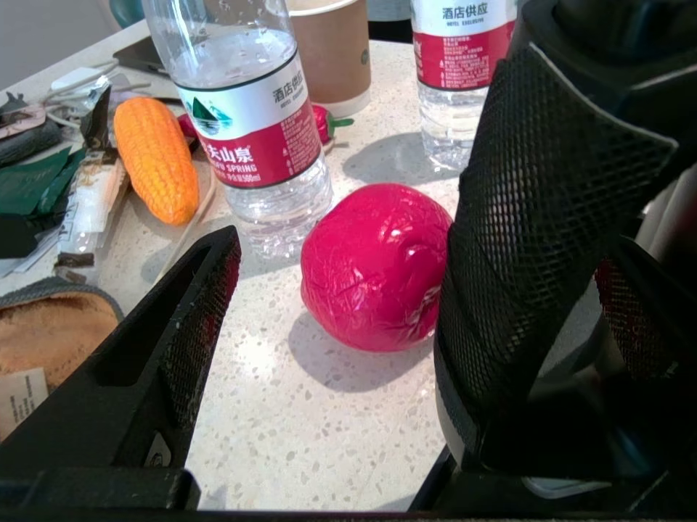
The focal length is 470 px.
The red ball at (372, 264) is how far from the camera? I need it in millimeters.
approx. 200 mm
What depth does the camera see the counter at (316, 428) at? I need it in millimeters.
approx. 221 mm
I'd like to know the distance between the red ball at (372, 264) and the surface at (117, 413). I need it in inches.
approx. 5 in
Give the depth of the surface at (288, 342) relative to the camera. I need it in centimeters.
approx. 26 cm
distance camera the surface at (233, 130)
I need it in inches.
approx. 9 in
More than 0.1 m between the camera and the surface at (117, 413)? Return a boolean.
false
